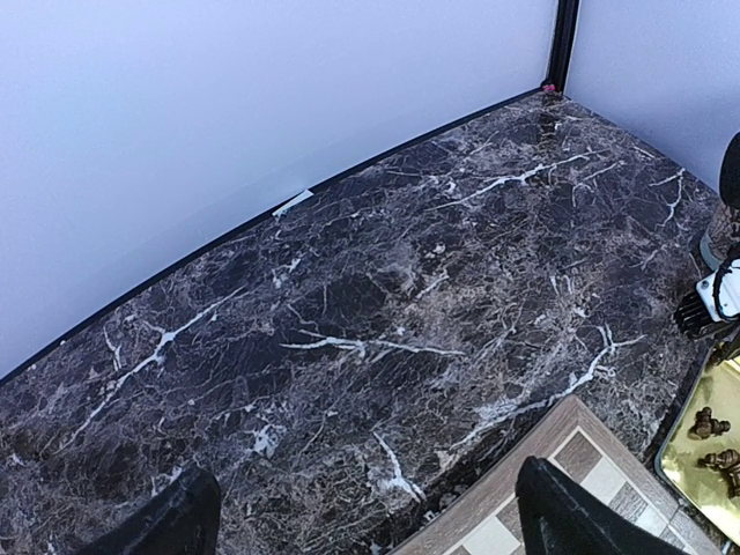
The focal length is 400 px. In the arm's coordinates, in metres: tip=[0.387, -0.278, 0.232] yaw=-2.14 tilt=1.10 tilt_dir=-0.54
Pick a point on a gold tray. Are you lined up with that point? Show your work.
Gold tray: pixel (676, 461)
Where the gripper would land if it went straight down: (390, 529)
Offset right in the picture ≈ 0.258 m
Offset up in the picture ≈ 0.012 m
Picture right, in the arm's axes = (cos(yaw), sin(yaw)) = (cos(-2.14), sin(-2.14)) = (-0.539, -0.842)
Picture up, in the arm's axes = (-sin(yaw), cos(yaw)) = (0.842, -0.539)
Move = offset right × picture right + offset up × picture up = 0.258 × (-0.539, -0.842) + 0.012 × (0.842, -0.539) = (-0.129, -0.224) m
Target = tip + move = (0.387, -0.278) + (-0.129, -0.224) = (0.258, -0.502) m
Length of the move = √((-0.129)² + (-0.224)²) = 0.258 m
Lined up (within 0.02 m)? 0.258 ≥ 0.02, so no
